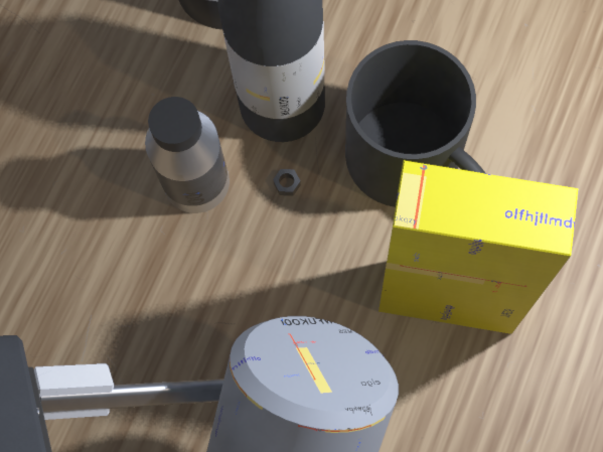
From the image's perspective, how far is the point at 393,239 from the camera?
52.9 cm

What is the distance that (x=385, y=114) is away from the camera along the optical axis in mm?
721

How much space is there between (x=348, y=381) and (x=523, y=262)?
10.7cm

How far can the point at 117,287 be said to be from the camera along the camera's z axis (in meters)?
0.694

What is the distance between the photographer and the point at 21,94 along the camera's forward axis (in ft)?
2.425

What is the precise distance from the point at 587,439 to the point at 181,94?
0.358m

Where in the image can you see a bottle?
(186,155)

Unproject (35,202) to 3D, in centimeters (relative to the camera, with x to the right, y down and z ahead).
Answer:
(-17.9, -1.6, 71.4)

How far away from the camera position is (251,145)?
2.368 ft

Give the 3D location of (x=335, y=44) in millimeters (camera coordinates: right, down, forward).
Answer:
(24, -129, 744)

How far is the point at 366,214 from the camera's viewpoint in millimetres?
704

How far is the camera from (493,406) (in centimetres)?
66.1

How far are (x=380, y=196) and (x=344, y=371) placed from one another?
0.660 ft

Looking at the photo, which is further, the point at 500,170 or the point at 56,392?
the point at 500,170

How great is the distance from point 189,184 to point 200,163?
24mm

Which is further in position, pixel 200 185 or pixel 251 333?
pixel 200 185

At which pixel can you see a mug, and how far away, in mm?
(407,115), 721 mm

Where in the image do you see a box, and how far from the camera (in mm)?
(474, 246), 516 mm

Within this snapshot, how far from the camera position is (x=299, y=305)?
0.686 m

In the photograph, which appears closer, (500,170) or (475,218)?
(475,218)
